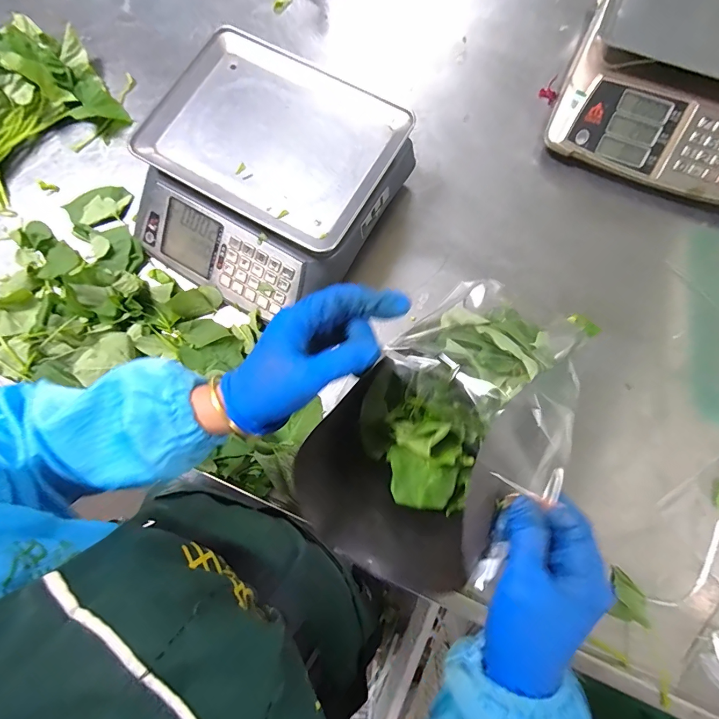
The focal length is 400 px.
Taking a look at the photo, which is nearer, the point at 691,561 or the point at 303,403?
the point at 303,403

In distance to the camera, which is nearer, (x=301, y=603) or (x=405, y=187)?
(x=301, y=603)

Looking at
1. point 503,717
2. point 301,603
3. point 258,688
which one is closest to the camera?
point 258,688

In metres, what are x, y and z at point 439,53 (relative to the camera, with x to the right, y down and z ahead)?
(0.138, -0.525, 0.679)

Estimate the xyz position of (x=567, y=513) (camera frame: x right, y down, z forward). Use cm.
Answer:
(13.6, 10.1, 26.0)

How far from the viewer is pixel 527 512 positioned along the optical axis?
0.846 ft

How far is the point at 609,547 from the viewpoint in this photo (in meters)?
0.538

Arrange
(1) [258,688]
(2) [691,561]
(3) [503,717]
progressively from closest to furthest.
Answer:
(1) [258,688] → (3) [503,717] → (2) [691,561]

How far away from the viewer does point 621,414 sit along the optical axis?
22.60 inches

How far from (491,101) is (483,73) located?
56 mm

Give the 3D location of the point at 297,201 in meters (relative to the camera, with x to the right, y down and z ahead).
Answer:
(-0.082, -0.210, 0.525)

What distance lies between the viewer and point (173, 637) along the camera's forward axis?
7.84 inches

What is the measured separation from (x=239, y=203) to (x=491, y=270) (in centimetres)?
38.4

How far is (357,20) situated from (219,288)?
1.779ft

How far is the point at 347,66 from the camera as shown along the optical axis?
2.221ft

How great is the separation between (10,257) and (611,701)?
119.7 cm

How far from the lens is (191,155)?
0.547 m

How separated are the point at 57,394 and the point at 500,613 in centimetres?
35.6

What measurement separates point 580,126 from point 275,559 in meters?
0.714

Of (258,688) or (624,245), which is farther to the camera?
(624,245)

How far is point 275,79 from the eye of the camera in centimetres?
56.7

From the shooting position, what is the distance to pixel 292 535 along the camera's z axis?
1.380 feet

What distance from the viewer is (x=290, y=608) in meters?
0.336
